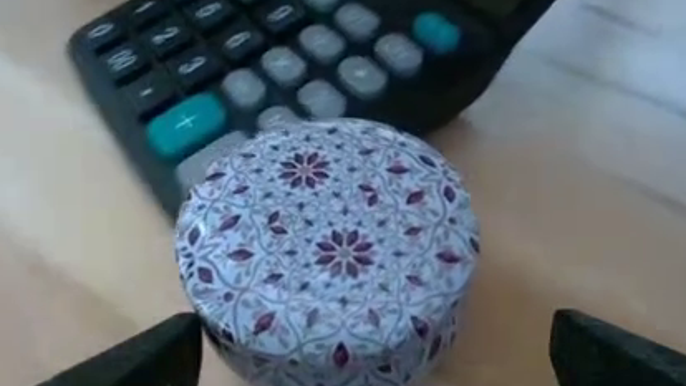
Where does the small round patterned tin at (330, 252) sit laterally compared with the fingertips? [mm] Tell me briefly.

11 mm left, more or less.

